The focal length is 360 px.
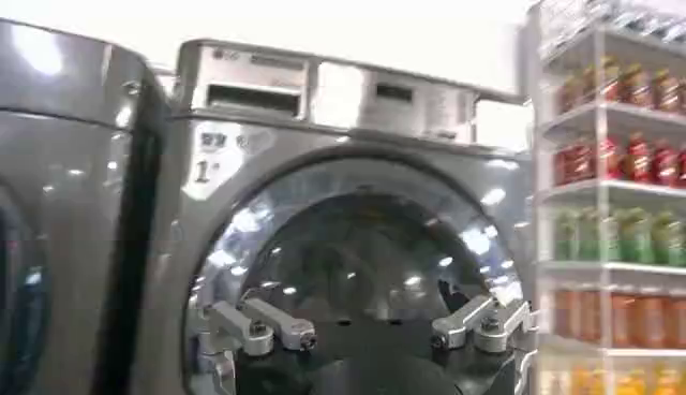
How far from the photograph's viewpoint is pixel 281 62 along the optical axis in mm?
593

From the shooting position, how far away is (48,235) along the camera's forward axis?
510 mm

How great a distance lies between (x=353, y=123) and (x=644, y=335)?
147.1 cm

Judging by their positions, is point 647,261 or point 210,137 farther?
point 647,261

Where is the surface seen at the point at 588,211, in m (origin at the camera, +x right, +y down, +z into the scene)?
(1.041, 0.032, 1.515)

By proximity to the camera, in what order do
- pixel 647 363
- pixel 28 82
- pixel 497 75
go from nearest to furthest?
pixel 28 82
pixel 647 363
pixel 497 75

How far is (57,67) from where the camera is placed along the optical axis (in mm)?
529

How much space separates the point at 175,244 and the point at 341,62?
402 mm

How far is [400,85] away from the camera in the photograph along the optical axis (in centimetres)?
63.5

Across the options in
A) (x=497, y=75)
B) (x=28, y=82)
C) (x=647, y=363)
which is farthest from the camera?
(x=497, y=75)

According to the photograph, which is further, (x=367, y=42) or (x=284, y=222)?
(x=367, y=42)

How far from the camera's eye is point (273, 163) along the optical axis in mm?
569

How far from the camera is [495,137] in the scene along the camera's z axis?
67.0 centimetres

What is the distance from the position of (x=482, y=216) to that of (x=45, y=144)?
0.72 meters

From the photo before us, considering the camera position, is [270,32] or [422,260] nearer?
[422,260]

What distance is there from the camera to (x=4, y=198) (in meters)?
0.49

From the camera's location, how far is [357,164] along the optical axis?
61.2cm

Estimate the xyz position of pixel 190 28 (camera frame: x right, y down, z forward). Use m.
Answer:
(-0.649, -0.726, 1.455)

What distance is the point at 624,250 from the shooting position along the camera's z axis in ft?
4.75

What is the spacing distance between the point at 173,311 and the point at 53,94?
14.59 inches

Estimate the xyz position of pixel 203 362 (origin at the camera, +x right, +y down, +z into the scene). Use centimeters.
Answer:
(-21.6, 23.6, 53.0)

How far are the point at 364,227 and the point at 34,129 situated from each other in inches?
20.74

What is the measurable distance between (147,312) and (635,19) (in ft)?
6.77
